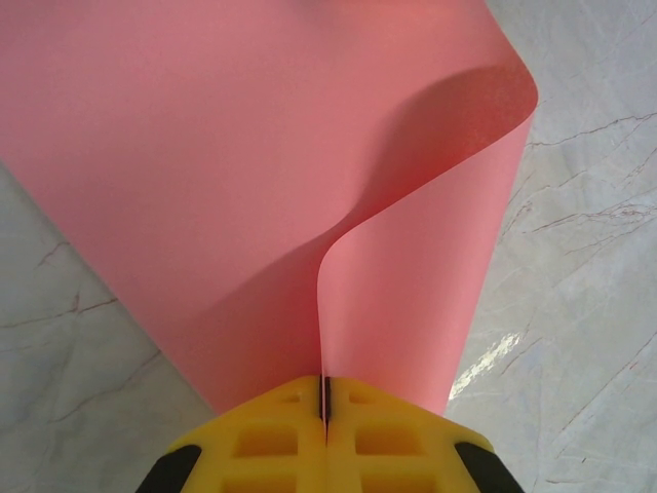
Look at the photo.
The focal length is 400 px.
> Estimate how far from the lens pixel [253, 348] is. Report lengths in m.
0.086 m
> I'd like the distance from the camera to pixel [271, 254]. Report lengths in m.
0.085 m
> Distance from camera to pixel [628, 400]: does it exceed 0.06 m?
Yes
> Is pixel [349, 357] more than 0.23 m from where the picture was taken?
No
